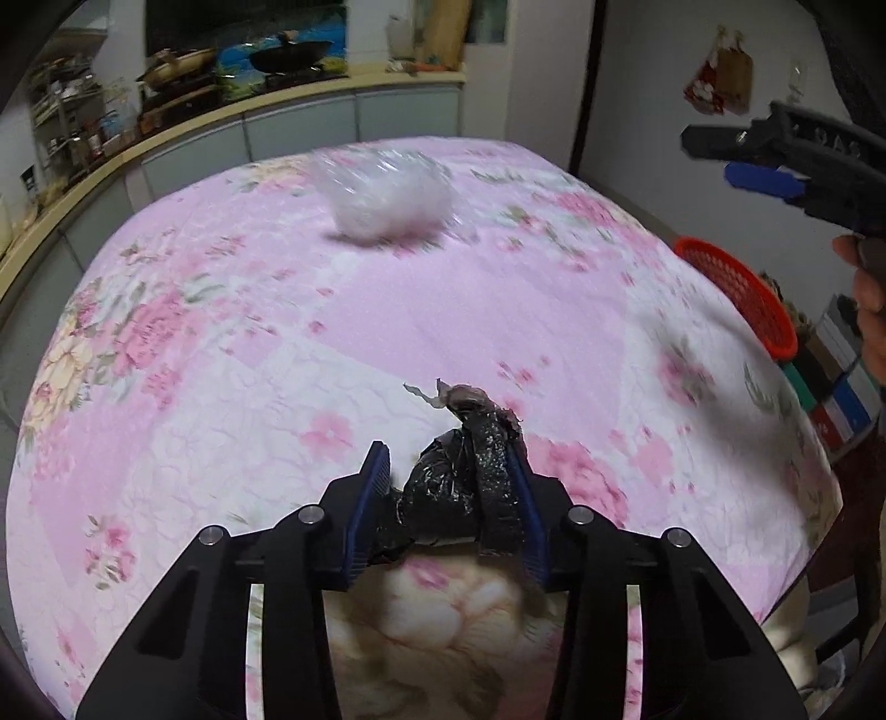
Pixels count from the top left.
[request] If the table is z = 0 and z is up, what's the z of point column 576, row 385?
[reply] It's 0 mm up.
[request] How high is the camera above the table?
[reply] It's 135 mm up.
